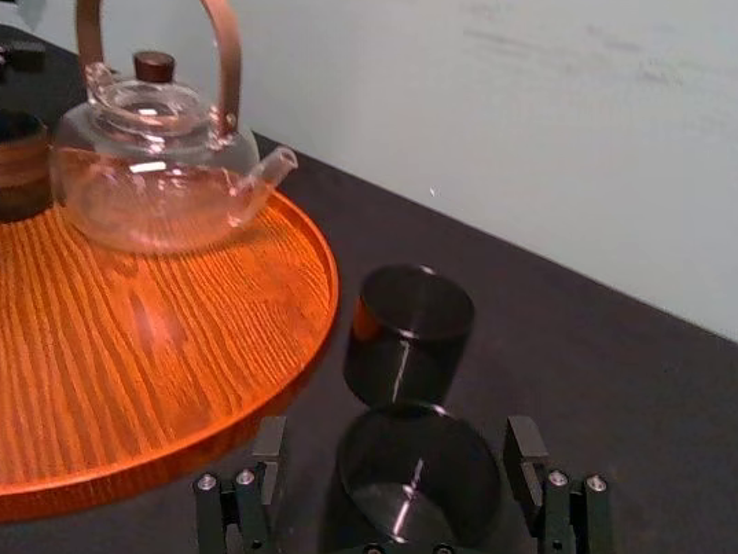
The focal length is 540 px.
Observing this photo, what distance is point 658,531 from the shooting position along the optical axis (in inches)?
10.55

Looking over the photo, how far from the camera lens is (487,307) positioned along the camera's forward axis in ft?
1.327

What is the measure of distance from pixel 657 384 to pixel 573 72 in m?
0.244

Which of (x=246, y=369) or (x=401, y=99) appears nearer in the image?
(x=246, y=369)

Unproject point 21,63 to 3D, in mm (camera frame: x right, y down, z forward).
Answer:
(-232, -143, 361)

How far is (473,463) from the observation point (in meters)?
0.235

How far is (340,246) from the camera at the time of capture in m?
0.441

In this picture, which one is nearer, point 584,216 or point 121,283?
point 121,283

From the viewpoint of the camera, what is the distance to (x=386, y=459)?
9.90 inches

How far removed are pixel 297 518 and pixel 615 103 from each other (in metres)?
0.371

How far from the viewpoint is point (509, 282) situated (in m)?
0.437

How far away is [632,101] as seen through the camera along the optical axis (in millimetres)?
406

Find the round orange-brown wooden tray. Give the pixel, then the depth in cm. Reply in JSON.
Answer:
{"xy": [143, 347], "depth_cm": 31.0}

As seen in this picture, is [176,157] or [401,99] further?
[401,99]

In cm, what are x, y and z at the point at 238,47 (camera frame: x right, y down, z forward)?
(-8.1, -14.3, 33.6)

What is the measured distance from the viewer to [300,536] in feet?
0.783

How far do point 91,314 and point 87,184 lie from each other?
0.294 feet

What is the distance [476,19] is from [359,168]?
0.186 m
